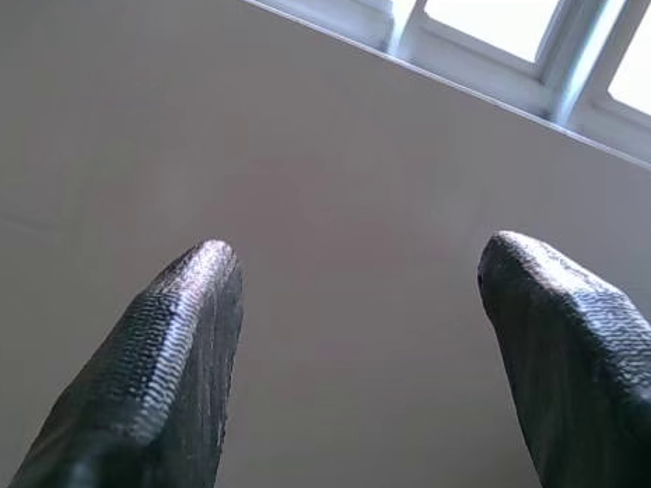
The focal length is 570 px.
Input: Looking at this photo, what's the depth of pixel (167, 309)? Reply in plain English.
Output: The camera sees pixel (167, 309) at a depth of 7 cm.
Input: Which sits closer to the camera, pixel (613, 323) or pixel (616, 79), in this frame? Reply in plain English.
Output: Between pixel (613, 323) and pixel (616, 79), the one closer to the camera is pixel (613, 323).
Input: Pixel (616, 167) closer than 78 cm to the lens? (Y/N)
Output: Y
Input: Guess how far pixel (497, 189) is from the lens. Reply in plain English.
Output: The distance from the camera to pixel (497, 189) is 48 cm.
